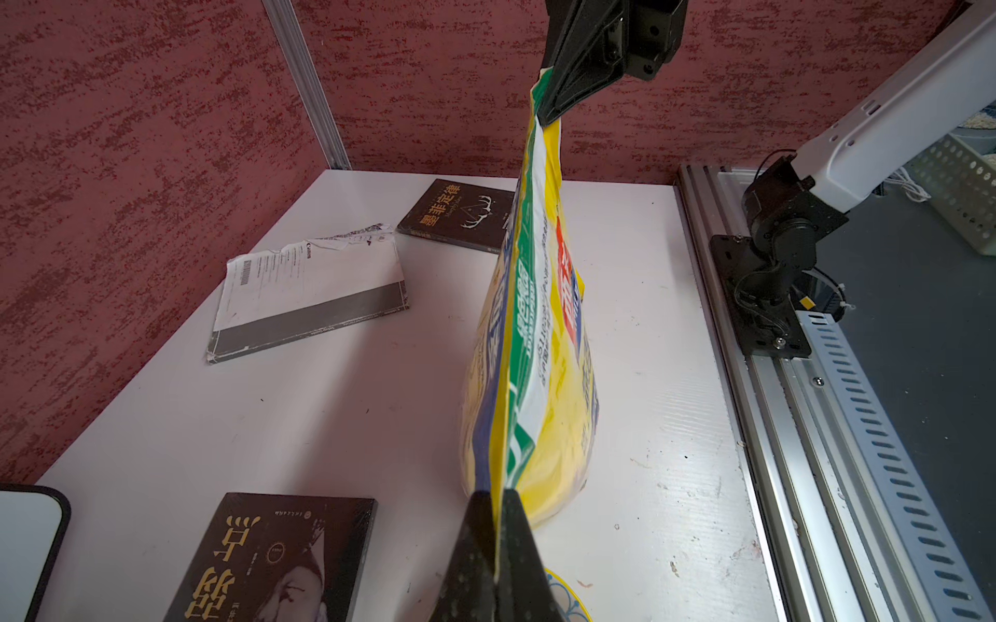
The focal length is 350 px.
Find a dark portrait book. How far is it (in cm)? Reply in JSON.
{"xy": [281, 551], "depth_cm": 30.0}
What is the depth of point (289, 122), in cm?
67.3
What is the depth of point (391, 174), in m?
0.719
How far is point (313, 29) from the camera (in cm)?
63.4
